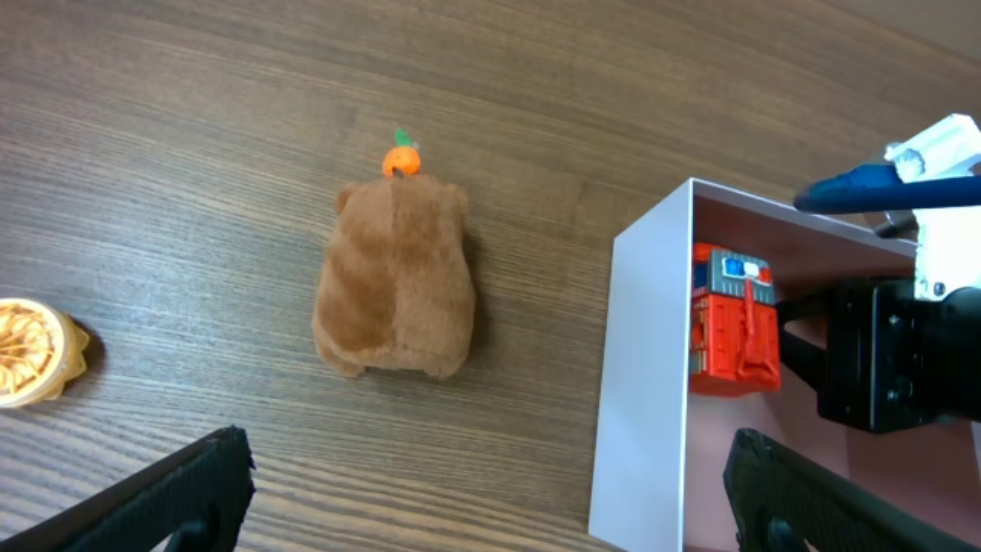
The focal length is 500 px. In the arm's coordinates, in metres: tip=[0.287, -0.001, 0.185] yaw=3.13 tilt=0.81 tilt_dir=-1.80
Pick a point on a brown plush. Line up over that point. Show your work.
Brown plush: at (393, 315)
Going straight down, the gripper lands at: (411, 448)
Gap right in the picture: about -0.017 m
Gap up in the picture: about 0.056 m
Picture right, in the arm's axes = (cos(yaw), sin(yaw)) = (cos(3.13), sin(3.13)) = (-1.000, 0.012)
Picture up, in the arm's axes = (-sin(yaw), cos(yaw)) = (-0.012, -1.000)
Move = gap right * picture right + gap up * picture up = -0.017 * (-1.000, 0.012) + 0.056 * (-0.012, -1.000) = (0.016, -0.056) m
Target = tip + move = (0.287, -0.001) + (0.016, -0.056) = (0.303, -0.057) m
Length of the move = sqrt(0.016^2 + (-0.056)^2) = 0.058 m
Lined up before moving (within 0.02 m)? 0.058 >= 0.02, so no
